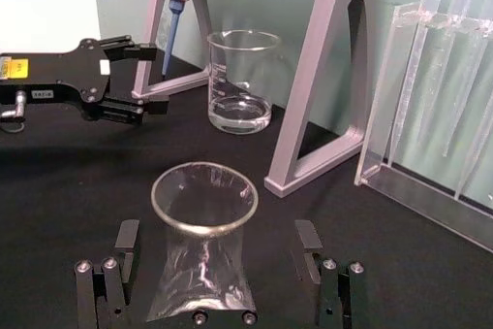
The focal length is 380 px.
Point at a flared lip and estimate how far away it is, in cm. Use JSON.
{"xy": [200, 231], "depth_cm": 14.4}
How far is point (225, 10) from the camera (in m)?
0.633
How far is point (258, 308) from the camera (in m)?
0.278
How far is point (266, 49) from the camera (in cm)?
45.2
